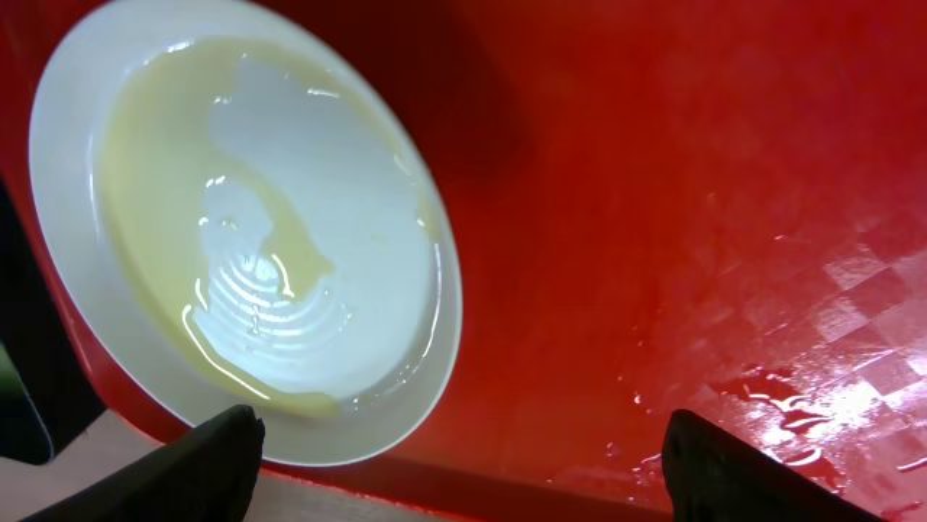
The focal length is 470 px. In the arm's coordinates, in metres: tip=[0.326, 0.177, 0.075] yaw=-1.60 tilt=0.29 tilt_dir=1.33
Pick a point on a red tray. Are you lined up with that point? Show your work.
Red tray: at (671, 144)
Going straight down, the gripper lands at: (524, 279)
Error right in the picture ≈ 0.042 m
Error up in the picture ≈ 0.049 m
Picture right, in the arm's axes = (cos(yaw), sin(yaw)) = (cos(-1.60), sin(-1.60)) = (-0.029, -1.000)
Picture up, in the arm's axes = (-sin(yaw), cos(yaw)) = (1.000, -0.029)
Move = error right × picture right + error up × picture up = 0.042 × (-0.029, -1.000) + 0.049 × (1.000, -0.029) = (0.048, -0.043) m
Target = tip + move = (0.326, 0.177) + (0.048, -0.043) = (0.374, 0.134) m
Length of the move = √(0.048² + (-0.043)²) = 0.064 m
Lined up (within 0.02 m)? 0.064 ≥ 0.02, so no
